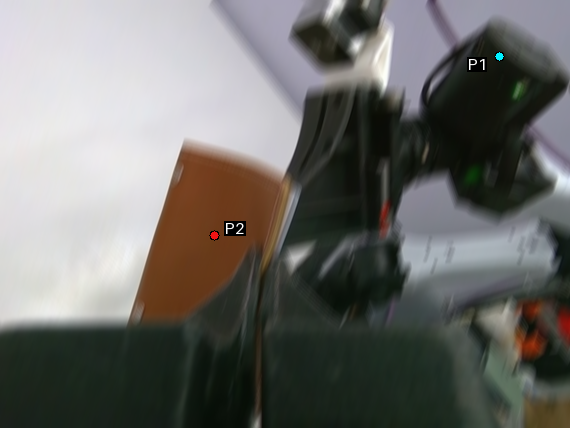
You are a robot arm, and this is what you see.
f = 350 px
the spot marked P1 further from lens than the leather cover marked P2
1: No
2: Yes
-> 2
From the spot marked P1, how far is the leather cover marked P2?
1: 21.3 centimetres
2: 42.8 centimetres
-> 1
